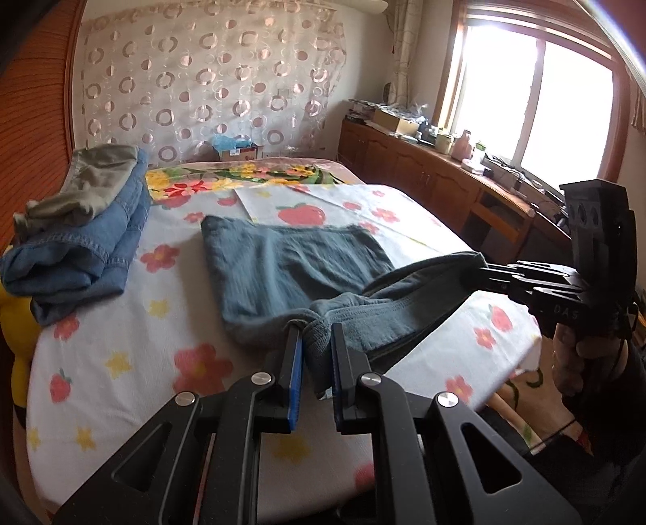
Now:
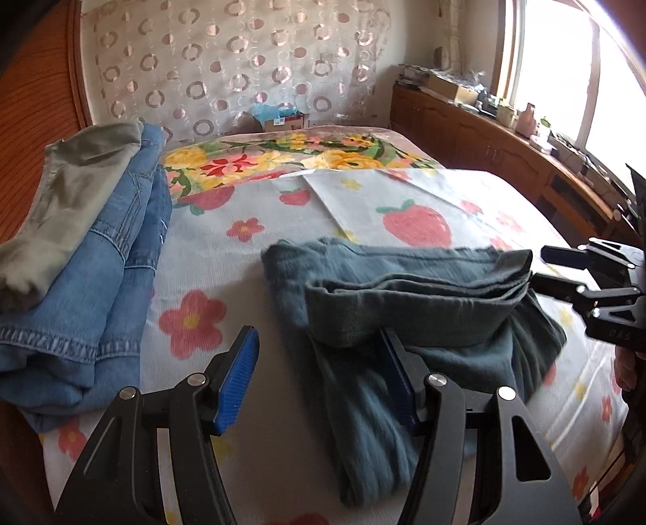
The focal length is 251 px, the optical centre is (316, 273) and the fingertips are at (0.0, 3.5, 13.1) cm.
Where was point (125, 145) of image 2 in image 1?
[128, 160]
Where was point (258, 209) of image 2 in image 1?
[204, 207]
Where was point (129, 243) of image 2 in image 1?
[131, 212]
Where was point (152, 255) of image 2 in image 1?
[140, 224]
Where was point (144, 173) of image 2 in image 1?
[139, 178]
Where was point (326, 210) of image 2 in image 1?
[243, 208]
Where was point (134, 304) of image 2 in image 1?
[129, 245]
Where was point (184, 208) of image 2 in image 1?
[158, 206]
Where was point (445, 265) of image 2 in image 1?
[310, 233]
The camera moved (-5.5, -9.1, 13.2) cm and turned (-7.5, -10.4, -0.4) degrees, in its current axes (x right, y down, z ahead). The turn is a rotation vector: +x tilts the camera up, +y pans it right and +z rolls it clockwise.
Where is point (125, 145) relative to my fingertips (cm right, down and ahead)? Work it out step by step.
Match in image 1: (128, 160)
Lens distortion: too large to triangulate
Depth ≈ 15.4 cm
Right of the camera ≈ -17.3 cm
Down from the camera ≈ -11.5 cm
From the fingertips = (right, down, depth) − fingertips = (-17.3, -11.5, 15.4) − (0.0, 3.5, 13.1) = (-17.3, -15.0, 2.3) cm
If I closed now, would that point be between the fingertips? no
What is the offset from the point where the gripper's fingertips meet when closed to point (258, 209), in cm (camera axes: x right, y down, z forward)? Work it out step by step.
Match in image 1: (204, 207)
Lens distortion: too large to triangulate
Depth ≈ 24.0 cm
Right of the camera ≈ -5.8 cm
Down from the camera ≈ -6.4 cm
From the fingertips = (right, down, depth) − fingertips = (-5.8, -6.4, 24.0) − (0.0, 3.5, 13.1) = (-5.8, -9.9, 10.9) cm
If I closed now, would that point be between the fingertips? no
